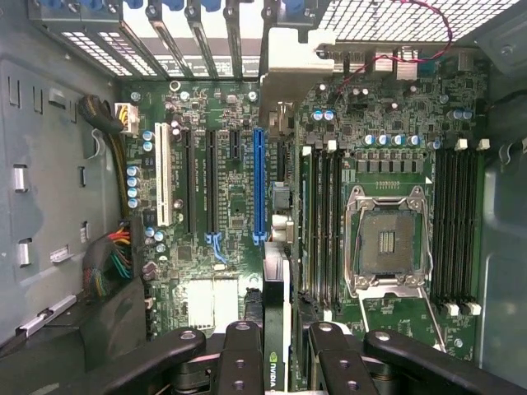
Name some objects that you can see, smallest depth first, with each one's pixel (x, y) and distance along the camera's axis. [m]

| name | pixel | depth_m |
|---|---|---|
| black cable bundle | [97, 113] | 0.216 |
| white pci slot | [162, 145] | 0.271 |
| black ram slot | [235, 135] | 0.280 |
| black pcie slot | [211, 137] | 0.280 |
| blue pcie slot | [259, 234] | 0.282 |
| black pcie slot | [282, 152] | 0.284 |
| black pcie slot | [189, 205] | 0.285 |
| black pcie slot | [326, 161] | 0.285 |
| green computer motherboard | [382, 171] | 0.286 |
| black pcie slot | [314, 189] | 0.287 |
| black pcie slot | [336, 266] | 0.294 |
| metal cpu socket | [388, 240] | 0.294 |

